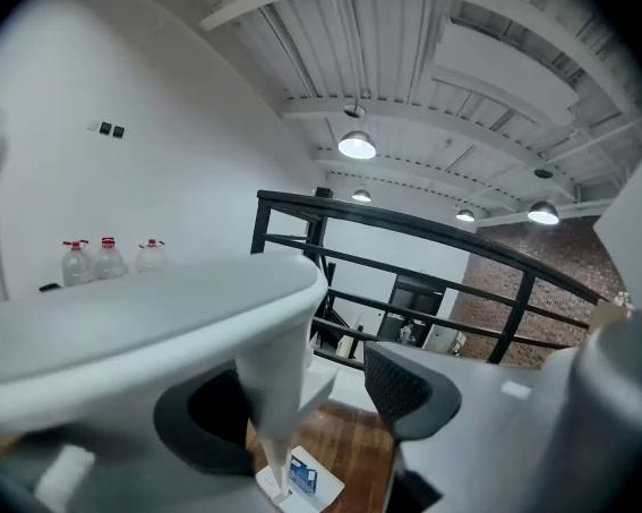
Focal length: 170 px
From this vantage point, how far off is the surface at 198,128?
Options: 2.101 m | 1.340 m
1.340 m
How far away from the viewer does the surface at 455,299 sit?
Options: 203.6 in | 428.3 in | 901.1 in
203.6 in
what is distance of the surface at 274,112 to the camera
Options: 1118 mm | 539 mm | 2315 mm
2315 mm
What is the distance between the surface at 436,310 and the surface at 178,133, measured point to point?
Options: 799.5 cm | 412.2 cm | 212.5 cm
799.5 cm
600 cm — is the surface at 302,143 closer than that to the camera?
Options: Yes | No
Yes
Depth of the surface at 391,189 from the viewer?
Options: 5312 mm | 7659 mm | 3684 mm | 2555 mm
5312 mm
